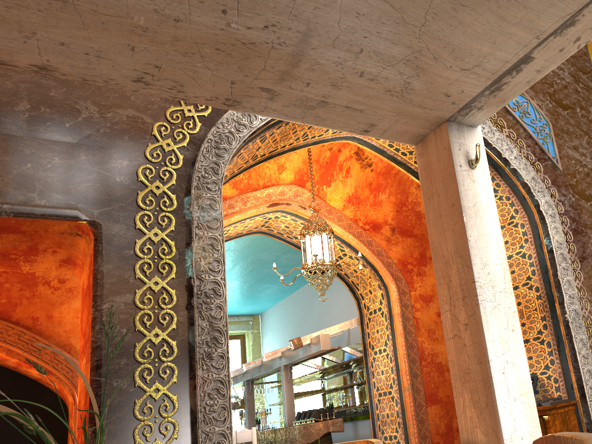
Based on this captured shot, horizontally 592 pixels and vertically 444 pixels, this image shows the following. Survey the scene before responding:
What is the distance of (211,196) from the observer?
156 inches

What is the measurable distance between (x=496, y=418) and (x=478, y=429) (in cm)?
12

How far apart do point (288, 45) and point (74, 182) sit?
2406 millimetres

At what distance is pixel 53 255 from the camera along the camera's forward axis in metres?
4.24

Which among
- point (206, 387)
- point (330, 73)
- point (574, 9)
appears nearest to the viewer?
point (574, 9)

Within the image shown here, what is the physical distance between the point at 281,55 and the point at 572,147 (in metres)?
5.75

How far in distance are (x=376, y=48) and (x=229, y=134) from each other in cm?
249

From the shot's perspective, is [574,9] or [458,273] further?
[458,273]

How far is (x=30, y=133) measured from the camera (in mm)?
3780

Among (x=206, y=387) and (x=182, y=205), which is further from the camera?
(x=182, y=205)

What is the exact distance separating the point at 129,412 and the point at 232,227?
15.6 feet

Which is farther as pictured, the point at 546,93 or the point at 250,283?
the point at 250,283

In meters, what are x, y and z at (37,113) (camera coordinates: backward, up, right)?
(-3.85, 0.68, -1.61)

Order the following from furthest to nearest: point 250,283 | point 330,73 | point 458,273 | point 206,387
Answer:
point 250,283 → point 206,387 → point 458,273 → point 330,73

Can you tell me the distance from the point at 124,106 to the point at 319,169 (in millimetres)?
4311

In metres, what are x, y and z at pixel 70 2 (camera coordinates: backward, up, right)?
(-1.62, 0.59, -0.60)

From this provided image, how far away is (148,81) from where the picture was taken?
195 cm

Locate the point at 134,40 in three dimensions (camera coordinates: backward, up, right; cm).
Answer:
(-176, 54, -48)

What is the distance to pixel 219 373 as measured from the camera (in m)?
3.52

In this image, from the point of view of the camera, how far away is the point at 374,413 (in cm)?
841

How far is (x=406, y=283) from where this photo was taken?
837 cm

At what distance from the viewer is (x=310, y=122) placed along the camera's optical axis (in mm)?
2227

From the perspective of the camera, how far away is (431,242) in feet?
7.50
